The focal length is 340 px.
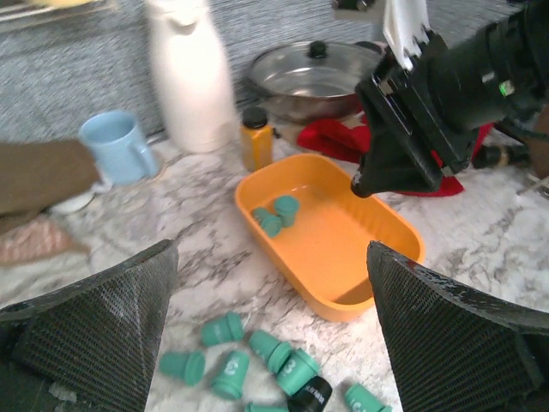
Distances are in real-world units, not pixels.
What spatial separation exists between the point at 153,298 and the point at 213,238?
1.232 ft

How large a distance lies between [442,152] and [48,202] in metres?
0.487

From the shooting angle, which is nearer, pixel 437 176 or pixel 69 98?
pixel 437 176

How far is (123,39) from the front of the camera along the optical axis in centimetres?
57.3

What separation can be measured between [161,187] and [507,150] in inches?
23.25

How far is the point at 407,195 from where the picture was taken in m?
0.547

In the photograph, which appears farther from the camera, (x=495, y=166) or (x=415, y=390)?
(x=495, y=166)

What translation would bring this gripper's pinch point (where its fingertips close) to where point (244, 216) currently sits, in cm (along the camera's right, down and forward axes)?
(-3.2, -0.6, 29.4)

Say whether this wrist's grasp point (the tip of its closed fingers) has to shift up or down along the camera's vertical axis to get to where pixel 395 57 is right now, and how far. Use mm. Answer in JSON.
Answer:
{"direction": "up", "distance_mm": 114}

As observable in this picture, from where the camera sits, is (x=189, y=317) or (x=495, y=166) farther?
(x=495, y=166)

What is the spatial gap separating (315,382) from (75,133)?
589mm

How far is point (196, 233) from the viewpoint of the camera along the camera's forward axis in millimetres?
502

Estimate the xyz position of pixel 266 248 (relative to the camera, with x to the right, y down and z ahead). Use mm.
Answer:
(-10, 54, 440)

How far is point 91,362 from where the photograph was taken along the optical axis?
0.081m

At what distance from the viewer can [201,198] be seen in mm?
548

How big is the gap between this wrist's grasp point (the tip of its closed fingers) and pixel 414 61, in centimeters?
16.3

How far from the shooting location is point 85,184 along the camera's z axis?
488 millimetres

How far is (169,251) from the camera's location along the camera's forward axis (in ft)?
0.457

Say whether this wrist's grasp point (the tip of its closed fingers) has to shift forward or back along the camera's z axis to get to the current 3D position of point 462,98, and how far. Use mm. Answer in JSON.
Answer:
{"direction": "forward", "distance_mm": 59}

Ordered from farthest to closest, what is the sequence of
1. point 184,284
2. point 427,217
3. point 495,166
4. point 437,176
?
point 495,166, point 427,217, point 184,284, point 437,176

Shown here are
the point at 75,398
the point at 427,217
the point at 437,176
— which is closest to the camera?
the point at 75,398

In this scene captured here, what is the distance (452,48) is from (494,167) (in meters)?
0.448

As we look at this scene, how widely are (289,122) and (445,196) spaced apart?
319 millimetres

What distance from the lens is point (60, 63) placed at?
54.3cm

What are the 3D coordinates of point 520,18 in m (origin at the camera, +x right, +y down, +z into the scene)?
(0.136, -0.104, 0.183)

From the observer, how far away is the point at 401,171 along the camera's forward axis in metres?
0.270

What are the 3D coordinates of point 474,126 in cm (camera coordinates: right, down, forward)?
(13.5, -5.4, 22.4)
